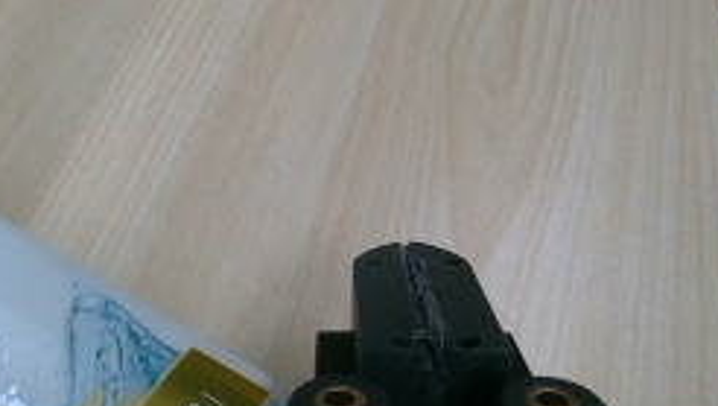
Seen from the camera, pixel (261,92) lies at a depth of 15.6 centimetres.
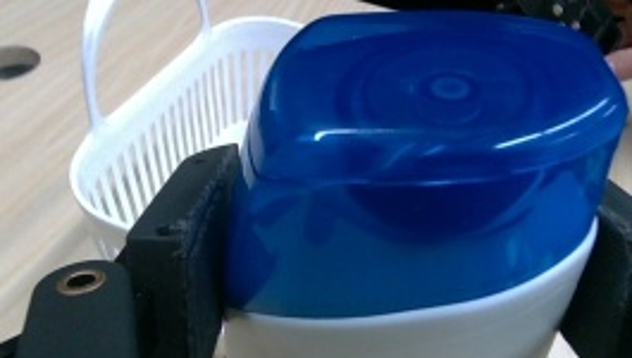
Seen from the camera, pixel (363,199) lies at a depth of 6.3 centimetres.
